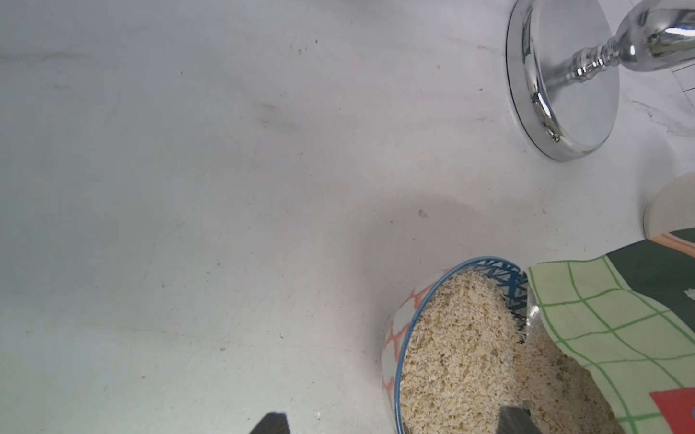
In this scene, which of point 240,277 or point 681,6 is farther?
point 681,6

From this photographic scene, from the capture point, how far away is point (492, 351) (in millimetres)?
182

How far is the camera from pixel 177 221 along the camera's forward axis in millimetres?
155

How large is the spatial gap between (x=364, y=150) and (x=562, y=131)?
186 mm

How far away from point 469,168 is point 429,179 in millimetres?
42

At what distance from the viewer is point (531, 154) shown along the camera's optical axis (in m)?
0.28

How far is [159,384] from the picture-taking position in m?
0.15

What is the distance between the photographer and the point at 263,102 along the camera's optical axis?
0.18 meters

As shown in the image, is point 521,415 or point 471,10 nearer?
point 521,415

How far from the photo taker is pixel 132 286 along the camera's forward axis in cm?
14.6

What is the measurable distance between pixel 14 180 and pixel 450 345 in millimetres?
204

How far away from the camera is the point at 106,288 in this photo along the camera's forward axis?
14.2cm

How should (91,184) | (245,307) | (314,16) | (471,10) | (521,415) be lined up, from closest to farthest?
1. (521,415)
2. (91,184)
3. (245,307)
4. (314,16)
5. (471,10)

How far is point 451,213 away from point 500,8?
0.17 metres

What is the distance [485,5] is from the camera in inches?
10.07

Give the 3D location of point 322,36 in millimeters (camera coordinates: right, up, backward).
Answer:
(-13, 95, -192)

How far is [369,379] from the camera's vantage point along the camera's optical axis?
19.4 cm

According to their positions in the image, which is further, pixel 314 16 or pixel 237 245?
pixel 314 16

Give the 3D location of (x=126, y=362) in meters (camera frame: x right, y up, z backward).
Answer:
(-0.094, -0.059, -0.144)

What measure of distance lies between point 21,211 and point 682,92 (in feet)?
2.34

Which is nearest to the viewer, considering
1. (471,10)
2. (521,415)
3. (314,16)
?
(521,415)

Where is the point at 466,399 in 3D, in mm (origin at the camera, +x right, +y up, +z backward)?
(69, -99, -174)

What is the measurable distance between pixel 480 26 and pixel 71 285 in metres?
0.29
